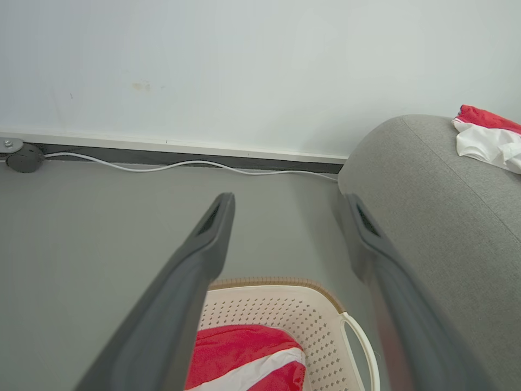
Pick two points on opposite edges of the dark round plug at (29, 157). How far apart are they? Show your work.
Actual size ≈ 6.0 cm
Opposite edges: (13, 169), (40, 150)
Size in pixels = sqrt((40 - 13)^2 + (169 - 150)^2) = 33 px
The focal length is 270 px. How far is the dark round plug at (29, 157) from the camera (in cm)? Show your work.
Distance from the camera = focal length * actual size / size in pixels = 270 * 6.0 / 33 = 49.1 cm
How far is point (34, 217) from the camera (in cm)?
42.6
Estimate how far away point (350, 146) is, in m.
0.74
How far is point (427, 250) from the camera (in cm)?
40.3
